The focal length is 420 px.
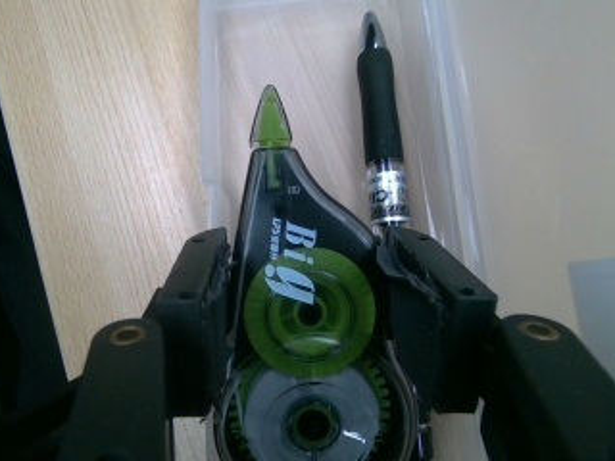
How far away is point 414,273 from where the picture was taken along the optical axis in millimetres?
87

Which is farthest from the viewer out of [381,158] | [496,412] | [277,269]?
[381,158]

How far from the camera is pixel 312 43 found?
0.494 feet

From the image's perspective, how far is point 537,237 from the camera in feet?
0.452

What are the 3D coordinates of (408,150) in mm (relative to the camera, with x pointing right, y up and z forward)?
(33, 27, 143)

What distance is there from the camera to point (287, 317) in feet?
0.291

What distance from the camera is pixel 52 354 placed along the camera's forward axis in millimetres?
161

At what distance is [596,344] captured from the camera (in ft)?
0.432

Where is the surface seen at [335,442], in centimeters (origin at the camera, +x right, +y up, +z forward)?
(0.6, -4.4, 8.6)

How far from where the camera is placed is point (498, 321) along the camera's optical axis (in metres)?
0.073

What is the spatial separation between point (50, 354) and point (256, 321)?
0.402 ft

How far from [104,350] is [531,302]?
4.85 inches

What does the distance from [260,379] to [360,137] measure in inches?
3.51

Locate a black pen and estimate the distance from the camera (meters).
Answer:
(379, 116), 0.134 meters

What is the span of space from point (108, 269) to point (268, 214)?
0.075 metres

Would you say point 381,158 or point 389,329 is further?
point 381,158

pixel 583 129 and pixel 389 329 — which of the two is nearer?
pixel 389 329

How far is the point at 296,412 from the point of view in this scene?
0.086m

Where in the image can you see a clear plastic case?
(325, 58)
